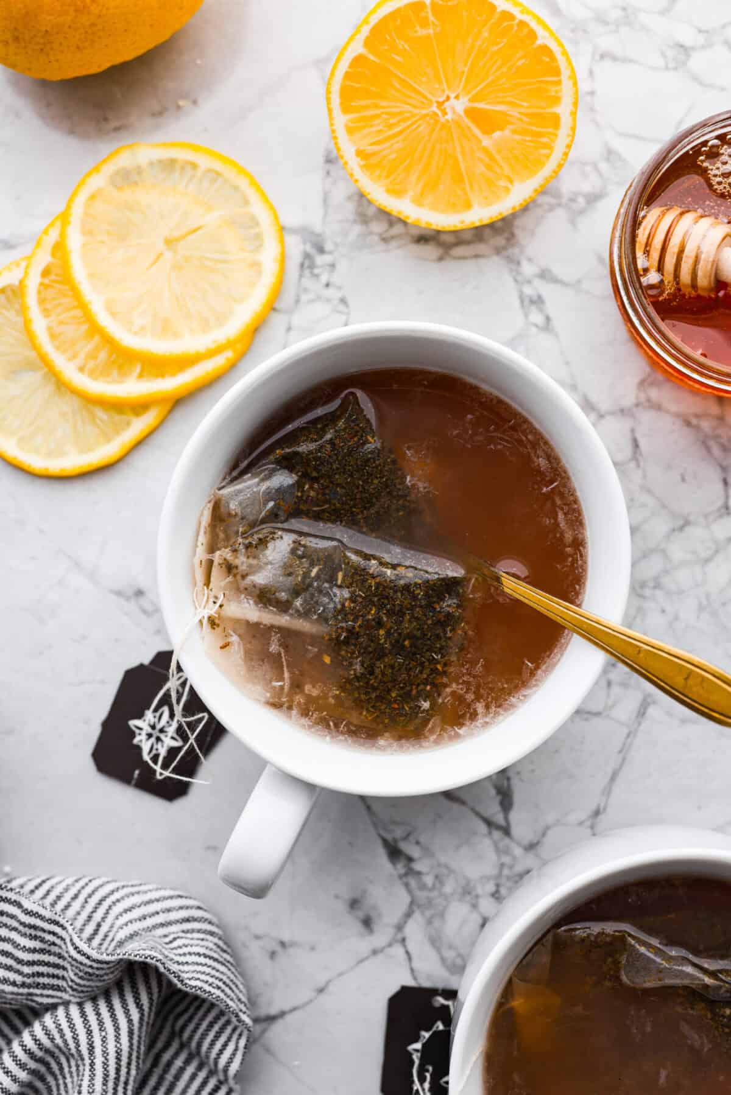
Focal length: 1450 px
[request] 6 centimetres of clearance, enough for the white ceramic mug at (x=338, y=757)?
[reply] no
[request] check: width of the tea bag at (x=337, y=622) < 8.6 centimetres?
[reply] yes
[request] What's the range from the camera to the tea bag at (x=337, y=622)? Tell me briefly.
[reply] From the lens, the tea bag at (x=337, y=622) is about 32.2 centimetres away.
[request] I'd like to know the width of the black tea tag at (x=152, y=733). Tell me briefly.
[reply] The black tea tag at (x=152, y=733) has a width of 3.0 centimetres.
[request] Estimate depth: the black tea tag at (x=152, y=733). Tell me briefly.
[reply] The black tea tag at (x=152, y=733) sits 35.6 centimetres from the camera.
